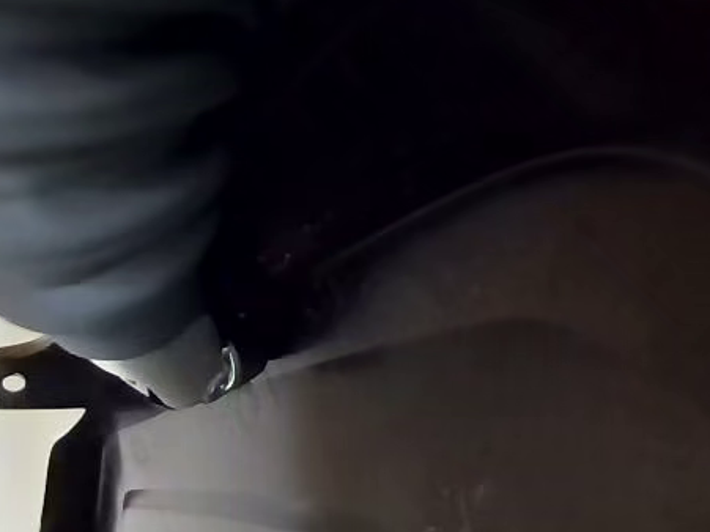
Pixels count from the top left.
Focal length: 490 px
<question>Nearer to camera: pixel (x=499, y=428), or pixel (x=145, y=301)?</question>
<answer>pixel (x=145, y=301)</answer>
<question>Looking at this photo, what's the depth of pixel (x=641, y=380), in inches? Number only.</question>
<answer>4.1</answer>
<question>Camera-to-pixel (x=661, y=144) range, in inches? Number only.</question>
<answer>4.3</answer>
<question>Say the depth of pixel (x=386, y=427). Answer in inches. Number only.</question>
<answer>4.8</answer>
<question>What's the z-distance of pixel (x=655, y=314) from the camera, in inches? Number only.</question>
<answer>4.1</answer>
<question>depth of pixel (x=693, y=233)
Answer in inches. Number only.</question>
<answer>4.1</answer>
